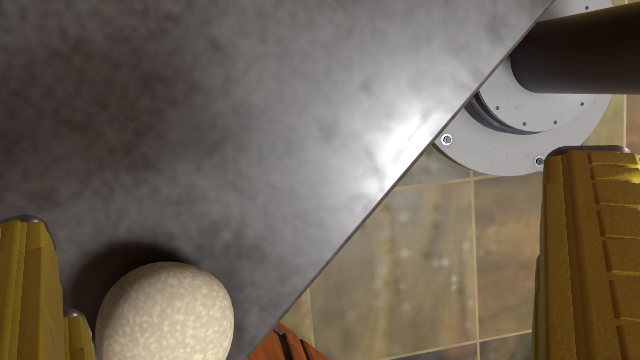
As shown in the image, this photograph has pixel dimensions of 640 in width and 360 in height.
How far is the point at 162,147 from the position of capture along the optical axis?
10.94 inches

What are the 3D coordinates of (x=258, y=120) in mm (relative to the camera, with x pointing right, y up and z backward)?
(-32, 31, -286)

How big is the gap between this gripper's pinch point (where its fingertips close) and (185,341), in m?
0.12

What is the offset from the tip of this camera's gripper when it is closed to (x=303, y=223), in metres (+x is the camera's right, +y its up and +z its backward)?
(-0.005, -0.005, -0.154)

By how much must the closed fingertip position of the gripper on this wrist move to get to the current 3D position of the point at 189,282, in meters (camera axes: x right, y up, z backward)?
(-0.055, -0.028, -0.101)

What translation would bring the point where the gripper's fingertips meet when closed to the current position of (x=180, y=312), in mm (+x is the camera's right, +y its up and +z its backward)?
(-56, -39, -91)

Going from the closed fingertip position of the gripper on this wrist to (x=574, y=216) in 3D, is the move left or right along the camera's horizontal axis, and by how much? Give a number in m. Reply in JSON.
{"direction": "right", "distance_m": 0.054}

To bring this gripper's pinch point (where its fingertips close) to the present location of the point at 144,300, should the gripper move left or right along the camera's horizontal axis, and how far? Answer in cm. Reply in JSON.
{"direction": "left", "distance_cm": 7.2}

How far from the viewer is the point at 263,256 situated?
0.30 m

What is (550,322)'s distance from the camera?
0.271 feet

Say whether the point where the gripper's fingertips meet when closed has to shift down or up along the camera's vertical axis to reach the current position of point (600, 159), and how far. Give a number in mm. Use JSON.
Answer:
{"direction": "up", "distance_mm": 23}

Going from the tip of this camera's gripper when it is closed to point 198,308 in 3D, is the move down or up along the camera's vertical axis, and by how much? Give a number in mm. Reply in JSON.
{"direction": "down", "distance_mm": 38}

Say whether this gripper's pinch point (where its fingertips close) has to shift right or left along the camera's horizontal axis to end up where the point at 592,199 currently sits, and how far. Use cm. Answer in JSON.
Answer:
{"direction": "right", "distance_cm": 5.9}

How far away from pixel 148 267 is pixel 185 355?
0.04 meters

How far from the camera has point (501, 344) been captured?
1412mm

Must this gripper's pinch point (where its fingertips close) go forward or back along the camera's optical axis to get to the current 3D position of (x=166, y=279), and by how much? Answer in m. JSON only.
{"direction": "forward", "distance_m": 0.099}

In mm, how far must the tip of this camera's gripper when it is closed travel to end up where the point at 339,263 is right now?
1152

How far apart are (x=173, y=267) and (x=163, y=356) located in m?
0.04

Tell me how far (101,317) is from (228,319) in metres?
0.06

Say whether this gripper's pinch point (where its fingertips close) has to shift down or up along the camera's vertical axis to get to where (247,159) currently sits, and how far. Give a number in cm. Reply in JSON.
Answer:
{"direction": "up", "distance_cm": 3.0}
